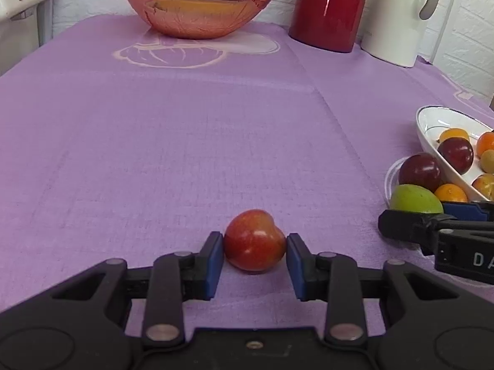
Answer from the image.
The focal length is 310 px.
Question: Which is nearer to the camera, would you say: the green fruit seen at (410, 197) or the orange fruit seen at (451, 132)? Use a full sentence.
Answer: Out of the green fruit seen at (410, 197) and the orange fruit seen at (451, 132), closest to the camera is the green fruit.

